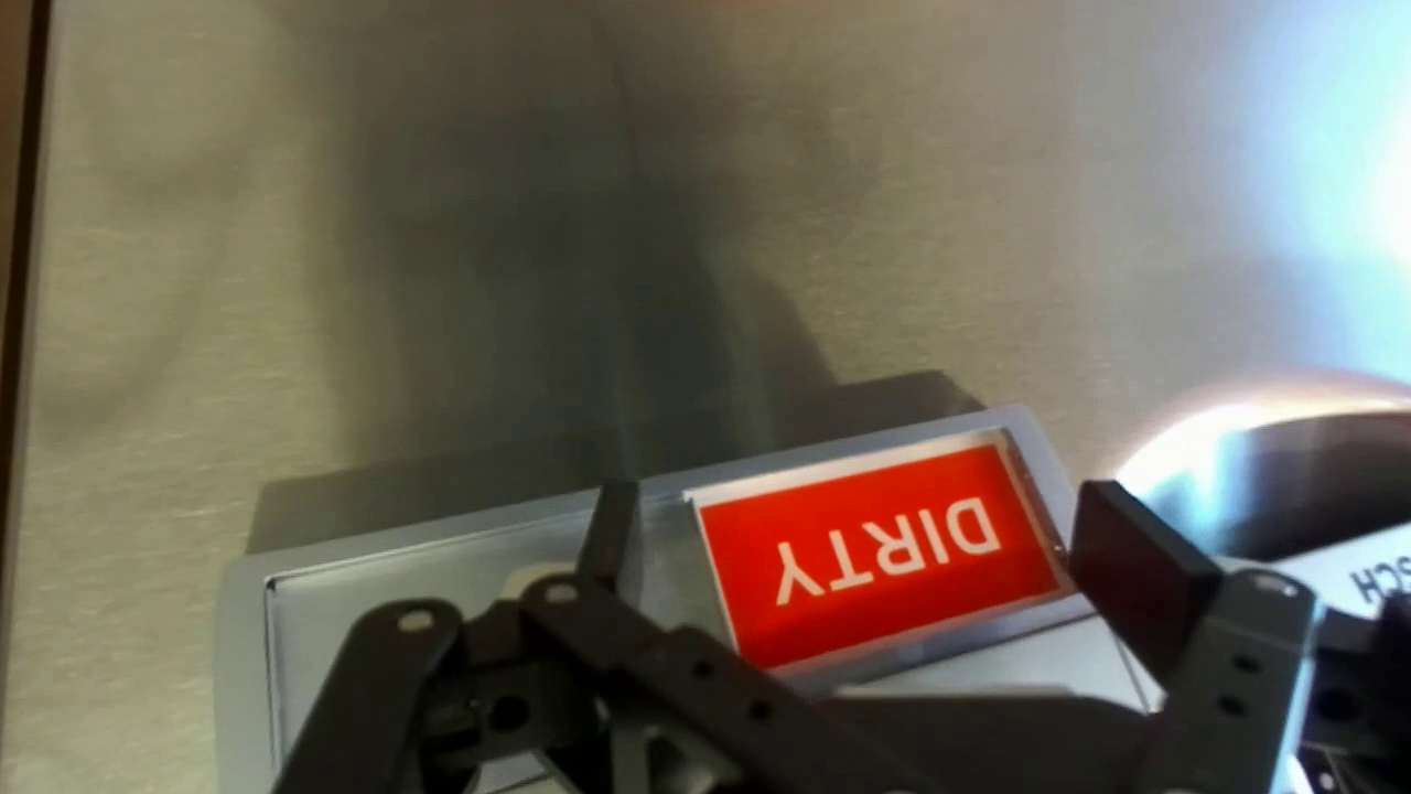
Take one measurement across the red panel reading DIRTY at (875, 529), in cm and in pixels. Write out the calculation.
Actual span ≈ 3.5 cm
Opposite edges: (861, 473), (902, 631)
Span in pixels = sqrt((902 - 861)^2 + (631 - 473)^2) = 163 px
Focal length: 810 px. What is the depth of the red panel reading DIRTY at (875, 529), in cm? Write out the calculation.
Depth = focal length * actual span / span in pixels = 810 * 3.5 / 163 = 17.4 cm
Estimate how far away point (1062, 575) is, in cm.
17.9
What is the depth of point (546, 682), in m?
0.115
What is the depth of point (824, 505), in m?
0.179
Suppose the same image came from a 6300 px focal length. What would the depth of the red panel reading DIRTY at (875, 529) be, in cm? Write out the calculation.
Depth = focal length * actual span / span in pixels = 6300 * 3.5 / 163 = 135.3 cm
